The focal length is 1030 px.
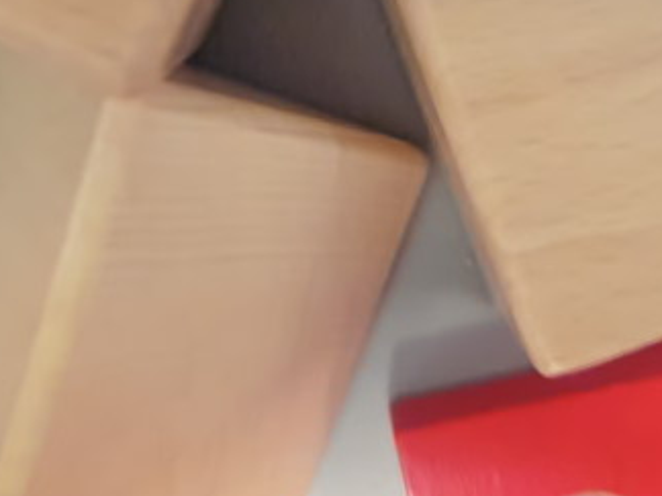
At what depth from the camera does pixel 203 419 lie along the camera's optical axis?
9.9cm

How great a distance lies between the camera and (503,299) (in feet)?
0.319

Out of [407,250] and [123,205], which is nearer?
[123,205]

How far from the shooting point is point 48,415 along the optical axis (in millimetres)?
86

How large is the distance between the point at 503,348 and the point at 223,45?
0.146 feet

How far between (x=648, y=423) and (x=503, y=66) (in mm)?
42

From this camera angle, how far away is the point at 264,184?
0.092 metres

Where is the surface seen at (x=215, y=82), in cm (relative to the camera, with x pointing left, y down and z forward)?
(1.0, -1.5, 9.5)

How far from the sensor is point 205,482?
0.339 ft

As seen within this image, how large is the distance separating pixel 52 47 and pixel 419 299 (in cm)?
5.8

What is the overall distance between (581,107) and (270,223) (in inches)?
1.14

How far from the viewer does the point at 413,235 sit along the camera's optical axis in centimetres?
11.2

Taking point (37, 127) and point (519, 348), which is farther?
point (519, 348)

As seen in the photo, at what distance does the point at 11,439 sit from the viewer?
0.086 meters

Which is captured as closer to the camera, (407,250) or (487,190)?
(487,190)

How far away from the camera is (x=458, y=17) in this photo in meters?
0.085

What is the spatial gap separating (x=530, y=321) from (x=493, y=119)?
0.018 metres

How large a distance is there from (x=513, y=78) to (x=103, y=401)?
0.145ft

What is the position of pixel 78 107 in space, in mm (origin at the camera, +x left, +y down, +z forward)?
(20, -11, 82)

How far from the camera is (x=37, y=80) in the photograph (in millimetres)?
86

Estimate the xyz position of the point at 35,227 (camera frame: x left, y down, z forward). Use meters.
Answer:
(0.024, -0.002, 0.085)
